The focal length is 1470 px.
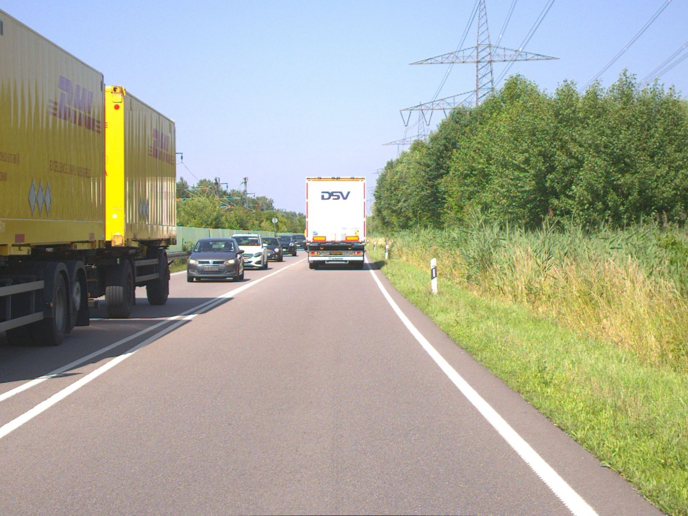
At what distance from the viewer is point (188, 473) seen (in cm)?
934

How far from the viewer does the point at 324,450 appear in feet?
34.3

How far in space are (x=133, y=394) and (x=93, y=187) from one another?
7634mm

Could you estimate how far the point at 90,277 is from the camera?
21157mm

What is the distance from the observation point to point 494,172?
5787 centimetres

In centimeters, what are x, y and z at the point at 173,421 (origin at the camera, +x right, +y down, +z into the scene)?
(-138, 131, 1189)

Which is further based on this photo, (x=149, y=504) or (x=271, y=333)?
(x=271, y=333)

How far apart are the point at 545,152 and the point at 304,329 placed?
24.9 metres

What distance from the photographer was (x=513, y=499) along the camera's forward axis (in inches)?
335

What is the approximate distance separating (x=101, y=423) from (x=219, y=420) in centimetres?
98

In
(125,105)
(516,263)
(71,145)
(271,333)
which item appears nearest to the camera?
(71,145)

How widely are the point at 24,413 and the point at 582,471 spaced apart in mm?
5188

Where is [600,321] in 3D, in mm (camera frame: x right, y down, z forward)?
(3724, 914, 21434)

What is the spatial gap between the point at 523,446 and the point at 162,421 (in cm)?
306

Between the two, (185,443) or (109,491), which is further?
(185,443)

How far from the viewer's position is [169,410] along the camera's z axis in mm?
12676

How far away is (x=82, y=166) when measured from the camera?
20.3 meters

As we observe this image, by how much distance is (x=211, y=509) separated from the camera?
823 cm

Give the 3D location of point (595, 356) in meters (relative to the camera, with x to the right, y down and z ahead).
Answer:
(2.89, 1.12, 16.93)

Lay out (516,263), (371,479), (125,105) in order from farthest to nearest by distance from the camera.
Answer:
(516,263) → (125,105) → (371,479)

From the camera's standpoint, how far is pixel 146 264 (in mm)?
27054

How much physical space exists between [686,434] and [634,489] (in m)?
1.75

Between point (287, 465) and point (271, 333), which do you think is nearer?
point (287, 465)
